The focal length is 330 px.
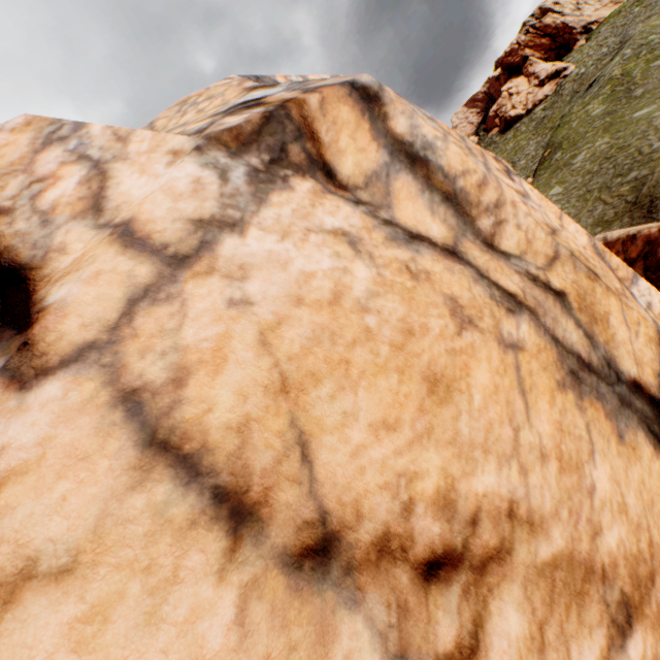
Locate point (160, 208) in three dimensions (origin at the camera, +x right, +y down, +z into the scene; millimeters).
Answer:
(-1595, -1140, 3104)

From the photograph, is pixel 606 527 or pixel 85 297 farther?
pixel 606 527

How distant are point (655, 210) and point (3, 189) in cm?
2078

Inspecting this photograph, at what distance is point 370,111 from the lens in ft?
15.6

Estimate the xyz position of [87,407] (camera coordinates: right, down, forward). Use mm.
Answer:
(-1551, 497, 2107)

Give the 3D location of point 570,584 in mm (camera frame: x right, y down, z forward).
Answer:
(2393, 2526, 3279)

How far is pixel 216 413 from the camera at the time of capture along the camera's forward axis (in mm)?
2262

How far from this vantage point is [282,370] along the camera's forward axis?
103 inches

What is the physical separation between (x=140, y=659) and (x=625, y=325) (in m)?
7.39

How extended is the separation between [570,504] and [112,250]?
5.23 meters

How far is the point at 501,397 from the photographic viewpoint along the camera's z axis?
3.66 metres

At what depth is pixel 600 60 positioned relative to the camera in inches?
1827

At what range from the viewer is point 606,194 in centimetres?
1783

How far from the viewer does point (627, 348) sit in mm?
5406

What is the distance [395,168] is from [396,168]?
2 centimetres

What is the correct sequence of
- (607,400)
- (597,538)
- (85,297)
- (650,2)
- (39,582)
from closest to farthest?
(39,582)
(85,297)
(597,538)
(607,400)
(650,2)

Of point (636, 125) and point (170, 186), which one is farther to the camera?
point (636, 125)

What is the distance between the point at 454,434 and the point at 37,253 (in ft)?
13.9

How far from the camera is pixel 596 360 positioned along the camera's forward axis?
4836mm

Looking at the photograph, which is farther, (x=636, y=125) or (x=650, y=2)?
(x=650, y=2)

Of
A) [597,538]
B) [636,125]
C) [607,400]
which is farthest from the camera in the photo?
[636,125]

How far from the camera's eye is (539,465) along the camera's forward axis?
360 cm

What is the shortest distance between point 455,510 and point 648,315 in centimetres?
653
